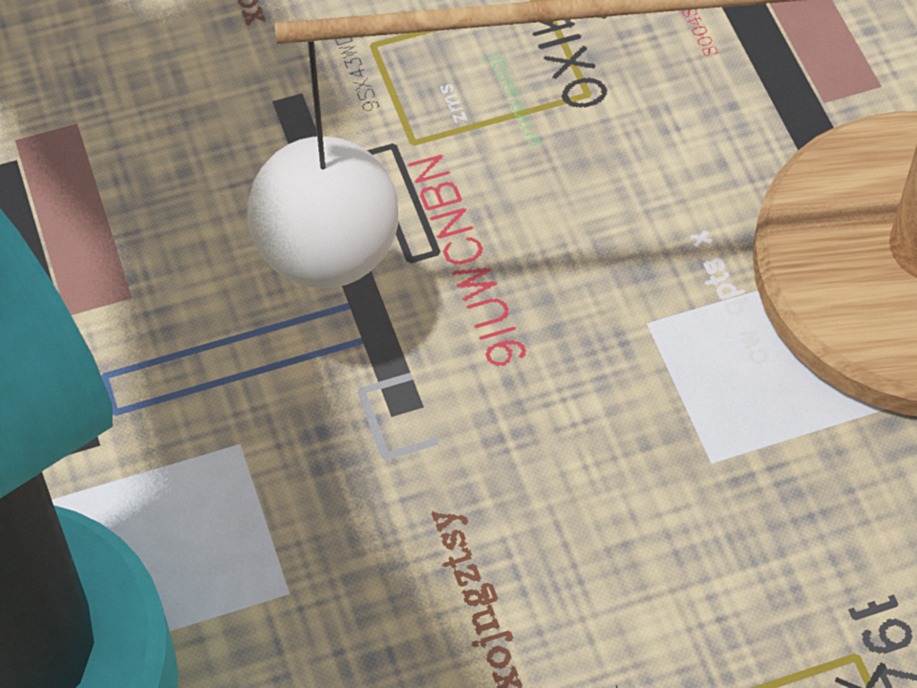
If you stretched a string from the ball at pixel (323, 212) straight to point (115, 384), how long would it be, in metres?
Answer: approx 0.096 m
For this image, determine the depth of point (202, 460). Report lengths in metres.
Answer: Maybe 0.590 m.
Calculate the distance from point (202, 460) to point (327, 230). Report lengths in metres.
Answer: approx 0.084 m
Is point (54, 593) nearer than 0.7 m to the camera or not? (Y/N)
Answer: Y
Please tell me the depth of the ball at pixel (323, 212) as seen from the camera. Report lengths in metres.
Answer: 0.546 m, roughly.
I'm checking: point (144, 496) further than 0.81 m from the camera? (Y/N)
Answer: N
